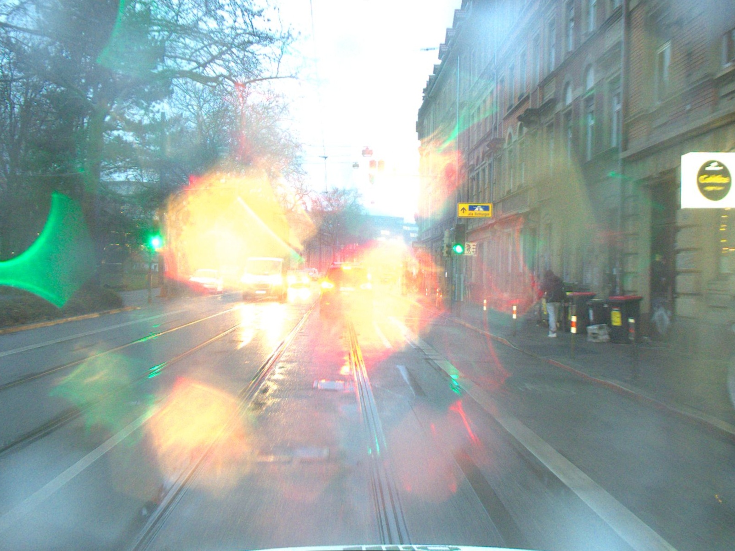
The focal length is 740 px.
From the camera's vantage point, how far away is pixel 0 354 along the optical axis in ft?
42.5

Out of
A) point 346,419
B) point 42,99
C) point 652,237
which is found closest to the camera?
point 346,419

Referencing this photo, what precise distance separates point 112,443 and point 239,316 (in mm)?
17967

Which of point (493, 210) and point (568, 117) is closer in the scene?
point (568, 117)

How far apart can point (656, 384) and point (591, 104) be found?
1278cm

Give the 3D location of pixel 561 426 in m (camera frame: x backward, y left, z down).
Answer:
(-7.88, -2.05, 1.52)

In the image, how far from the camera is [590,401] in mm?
9708

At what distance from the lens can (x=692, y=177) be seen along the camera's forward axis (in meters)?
12.8

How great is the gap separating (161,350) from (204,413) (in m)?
6.30

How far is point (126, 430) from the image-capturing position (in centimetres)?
678

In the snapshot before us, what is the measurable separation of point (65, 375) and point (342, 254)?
14.8 m

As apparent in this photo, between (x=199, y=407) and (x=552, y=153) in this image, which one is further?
(x=552, y=153)

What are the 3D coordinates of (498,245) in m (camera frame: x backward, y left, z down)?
(-28.66, -5.05, -1.10)

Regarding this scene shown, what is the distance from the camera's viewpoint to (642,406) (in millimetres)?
9447

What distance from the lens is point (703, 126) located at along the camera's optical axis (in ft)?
47.1

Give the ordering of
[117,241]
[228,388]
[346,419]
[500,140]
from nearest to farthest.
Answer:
1. [346,419]
2. [228,388]
3. [500,140]
4. [117,241]

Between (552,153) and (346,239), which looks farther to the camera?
(552,153)

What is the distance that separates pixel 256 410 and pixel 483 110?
3169cm

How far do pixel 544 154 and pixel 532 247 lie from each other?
3.63 meters

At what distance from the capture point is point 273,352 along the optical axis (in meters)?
13.9

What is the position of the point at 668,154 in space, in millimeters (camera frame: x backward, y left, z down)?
(-15984, -6467, -2482)

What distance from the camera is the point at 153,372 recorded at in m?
10.8

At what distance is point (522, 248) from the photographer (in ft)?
96.5
